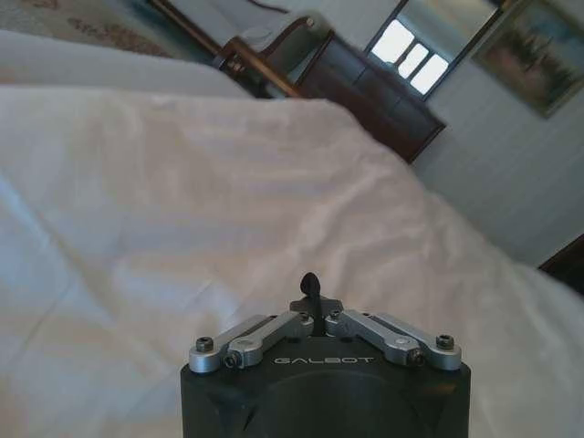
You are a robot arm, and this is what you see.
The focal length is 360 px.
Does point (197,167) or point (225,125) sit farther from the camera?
Point (225,125)
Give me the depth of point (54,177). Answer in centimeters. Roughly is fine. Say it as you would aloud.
Twenty-three centimetres
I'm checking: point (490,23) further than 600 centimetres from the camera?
No
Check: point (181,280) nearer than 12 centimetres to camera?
No
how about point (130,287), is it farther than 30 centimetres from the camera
No
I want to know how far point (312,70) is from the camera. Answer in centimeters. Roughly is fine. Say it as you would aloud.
Two hundred eighty-three centimetres
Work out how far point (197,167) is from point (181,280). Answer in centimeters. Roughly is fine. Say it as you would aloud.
Fifteen centimetres
